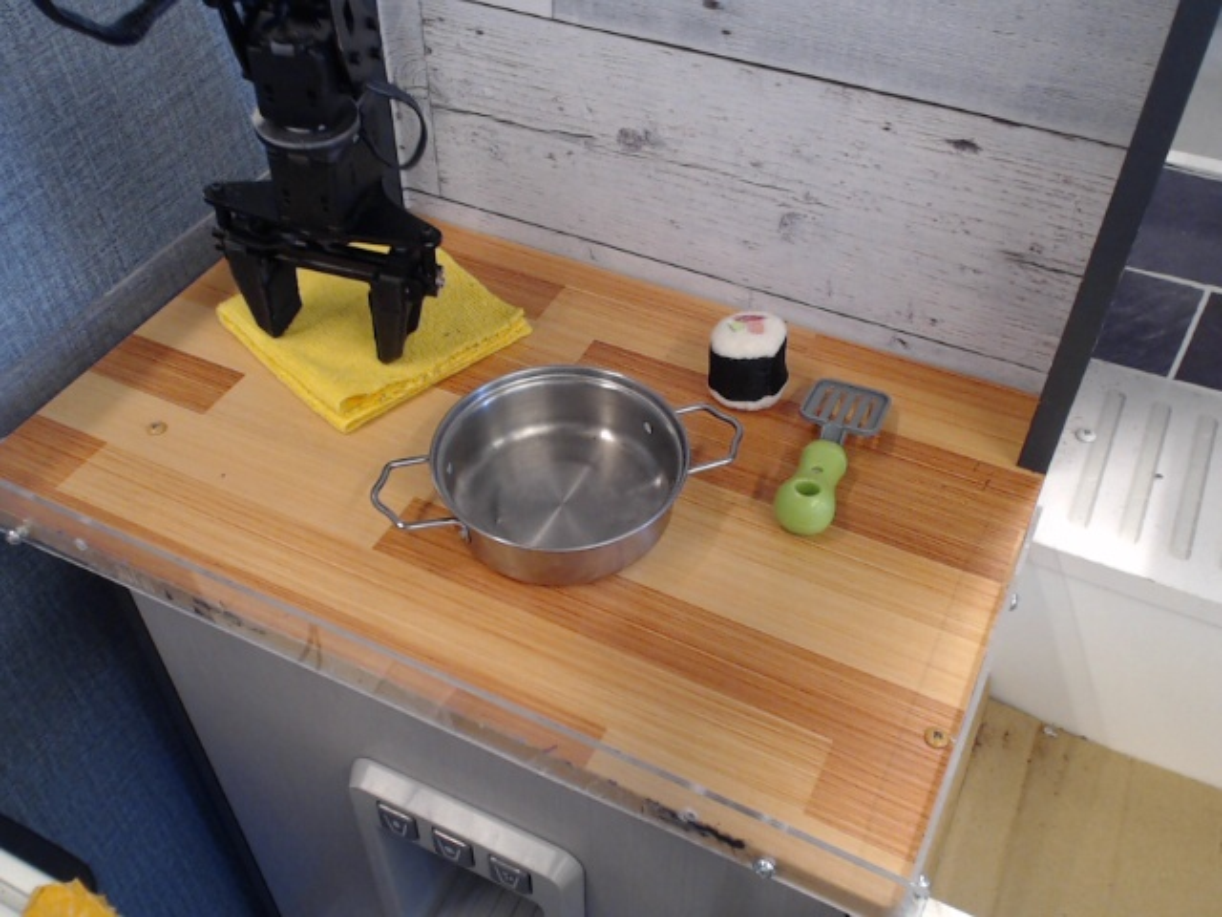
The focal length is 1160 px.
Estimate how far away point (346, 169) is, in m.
0.461
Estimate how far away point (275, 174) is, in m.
0.458
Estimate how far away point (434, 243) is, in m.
0.474
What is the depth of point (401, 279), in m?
0.480
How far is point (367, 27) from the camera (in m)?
0.438
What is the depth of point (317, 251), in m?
0.493
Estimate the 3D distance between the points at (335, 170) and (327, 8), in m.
0.059
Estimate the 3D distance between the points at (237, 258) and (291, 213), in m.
0.039
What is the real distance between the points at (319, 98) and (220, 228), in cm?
9.9
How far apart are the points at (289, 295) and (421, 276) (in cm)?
8.1
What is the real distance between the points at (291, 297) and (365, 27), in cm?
14.3
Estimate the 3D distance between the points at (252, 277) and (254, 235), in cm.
1.8
